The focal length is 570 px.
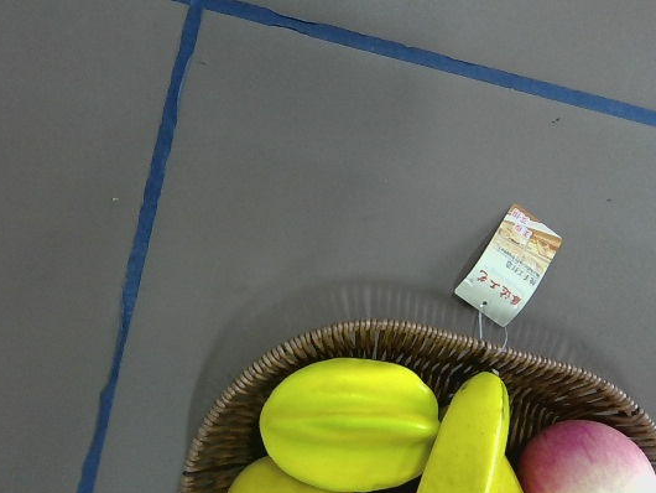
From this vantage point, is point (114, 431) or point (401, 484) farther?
point (114, 431)

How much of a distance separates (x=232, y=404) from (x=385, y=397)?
3.48 inches

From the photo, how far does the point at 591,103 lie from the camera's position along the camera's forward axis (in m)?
0.37

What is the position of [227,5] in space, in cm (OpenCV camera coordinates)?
(-6.3, -15.0, 35.5)

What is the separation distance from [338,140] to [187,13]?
0.12m

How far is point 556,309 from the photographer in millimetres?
382

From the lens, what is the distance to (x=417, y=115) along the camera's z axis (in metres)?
0.37

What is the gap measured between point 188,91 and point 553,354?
29.5cm

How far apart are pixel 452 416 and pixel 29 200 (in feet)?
0.93

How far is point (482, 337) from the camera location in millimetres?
380

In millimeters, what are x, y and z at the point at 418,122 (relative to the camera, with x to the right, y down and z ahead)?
(59, -81, 368)

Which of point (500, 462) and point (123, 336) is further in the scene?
point (123, 336)

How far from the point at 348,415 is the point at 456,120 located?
0.20 m

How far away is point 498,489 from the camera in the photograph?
30.5 cm

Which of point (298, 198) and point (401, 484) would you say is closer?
point (401, 484)

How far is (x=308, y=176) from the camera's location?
366 mm

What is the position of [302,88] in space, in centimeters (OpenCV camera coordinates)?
(-1.6, -10.0, 36.2)

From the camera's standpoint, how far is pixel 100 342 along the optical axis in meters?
0.37

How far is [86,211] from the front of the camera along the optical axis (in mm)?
360

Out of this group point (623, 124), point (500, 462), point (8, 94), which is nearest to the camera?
point (500, 462)

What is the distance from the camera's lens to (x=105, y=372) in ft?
1.21

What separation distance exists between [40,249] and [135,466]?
151mm

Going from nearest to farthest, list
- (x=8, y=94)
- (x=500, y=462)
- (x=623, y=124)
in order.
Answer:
(x=500, y=462) < (x=8, y=94) < (x=623, y=124)
